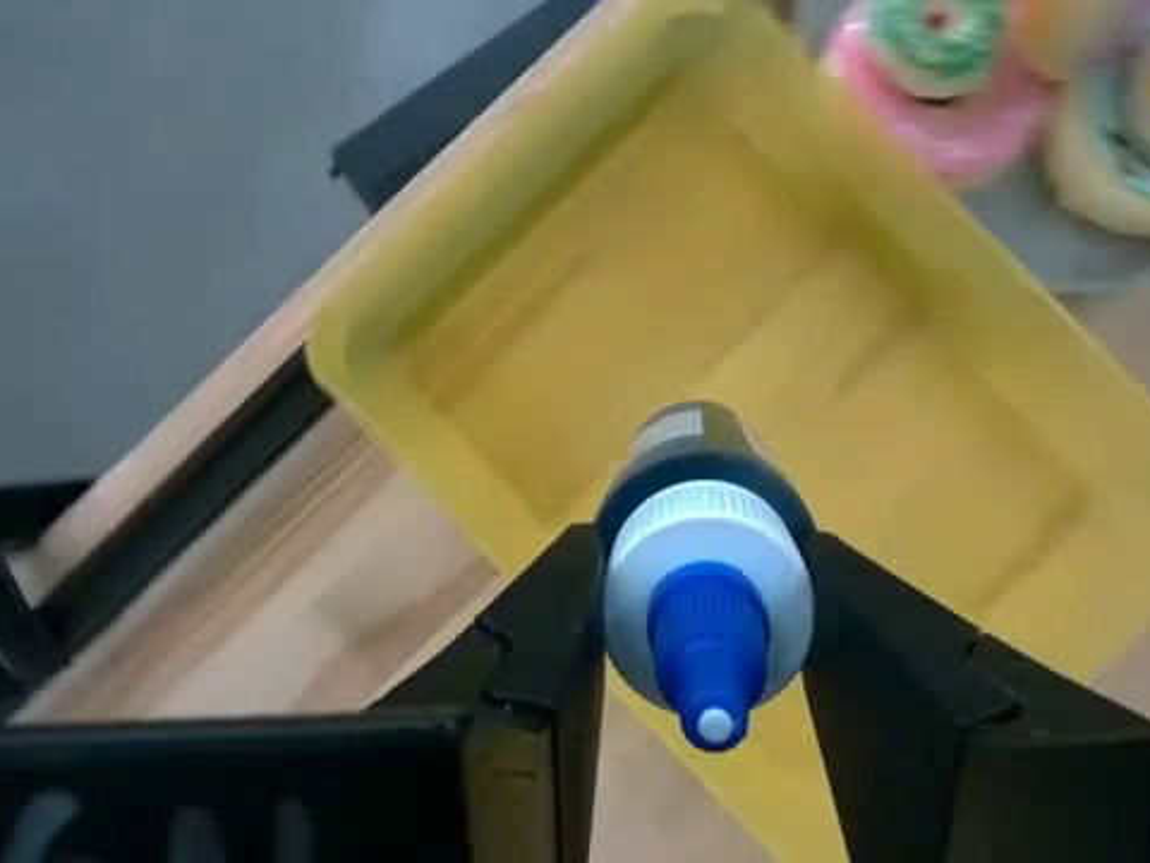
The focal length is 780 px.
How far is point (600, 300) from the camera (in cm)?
31.0
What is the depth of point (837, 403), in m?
0.308
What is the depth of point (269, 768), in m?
0.034
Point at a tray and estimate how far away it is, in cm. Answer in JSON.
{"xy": [686, 243], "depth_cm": 31.0}
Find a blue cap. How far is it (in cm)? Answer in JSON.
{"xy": [707, 624], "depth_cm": 8.2}
